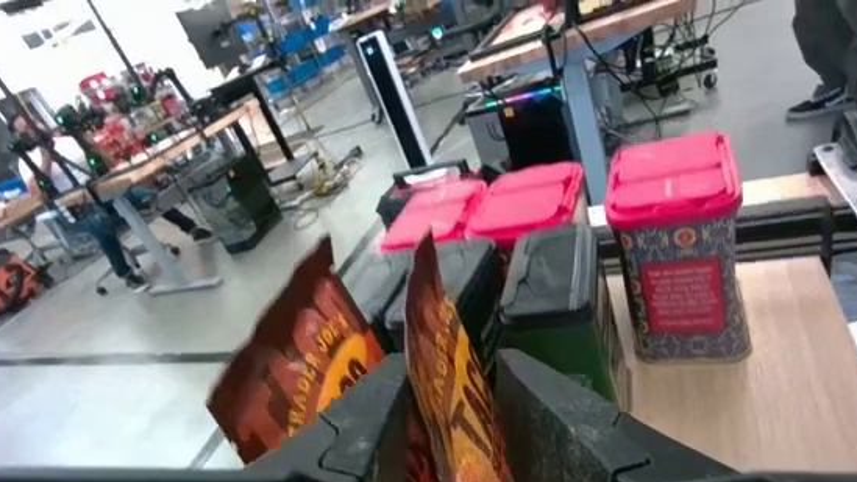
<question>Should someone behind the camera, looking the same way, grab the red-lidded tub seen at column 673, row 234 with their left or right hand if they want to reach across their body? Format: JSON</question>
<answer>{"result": "left"}</answer>
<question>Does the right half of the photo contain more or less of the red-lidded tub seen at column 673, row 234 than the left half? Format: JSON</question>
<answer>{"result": "more"}</answer>
